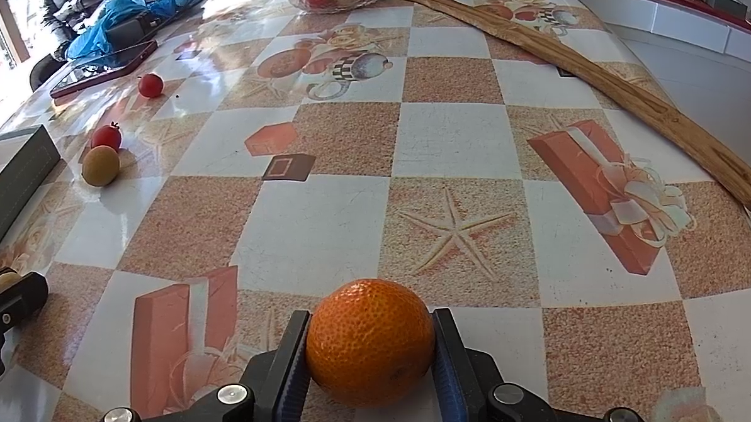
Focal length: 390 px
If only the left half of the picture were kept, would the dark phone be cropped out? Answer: no
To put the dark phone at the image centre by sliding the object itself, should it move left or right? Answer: right
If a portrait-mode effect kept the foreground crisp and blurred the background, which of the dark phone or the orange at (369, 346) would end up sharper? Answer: the orange
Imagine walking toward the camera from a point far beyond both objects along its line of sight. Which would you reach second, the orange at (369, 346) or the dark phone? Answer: the orange
